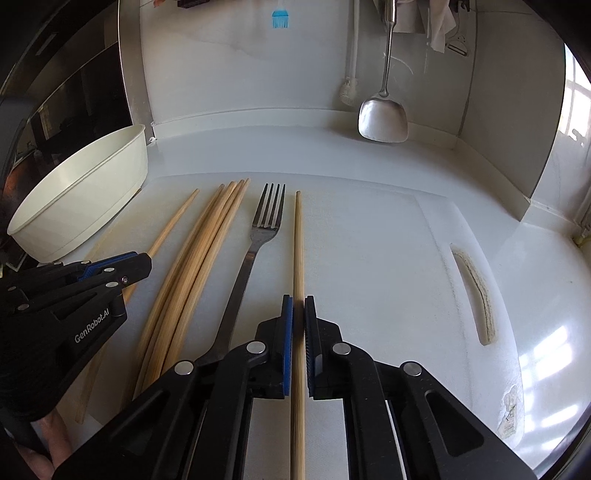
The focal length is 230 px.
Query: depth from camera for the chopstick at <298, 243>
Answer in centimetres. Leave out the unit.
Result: 17
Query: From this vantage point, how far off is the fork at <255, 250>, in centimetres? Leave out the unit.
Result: 16
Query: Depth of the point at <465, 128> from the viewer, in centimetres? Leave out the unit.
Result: 36
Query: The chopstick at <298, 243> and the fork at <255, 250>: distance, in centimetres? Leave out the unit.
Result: 3
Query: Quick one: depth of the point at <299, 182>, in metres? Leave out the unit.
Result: 0.23
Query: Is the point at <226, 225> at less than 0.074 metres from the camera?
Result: No
